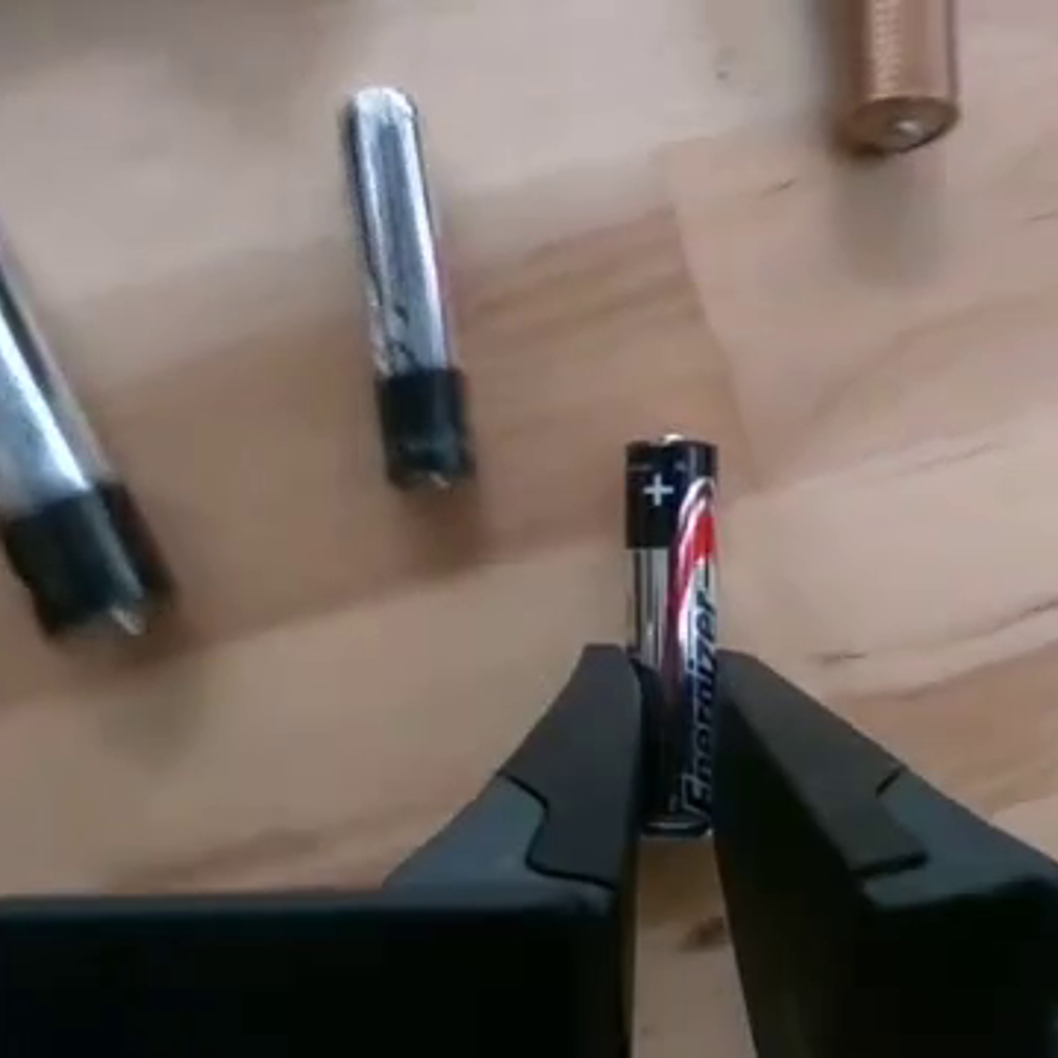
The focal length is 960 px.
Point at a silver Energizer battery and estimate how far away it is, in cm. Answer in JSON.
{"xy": [671, 465], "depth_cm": 9.8}
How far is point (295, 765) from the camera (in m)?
0.101
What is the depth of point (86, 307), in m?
0.101
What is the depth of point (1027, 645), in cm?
10.9
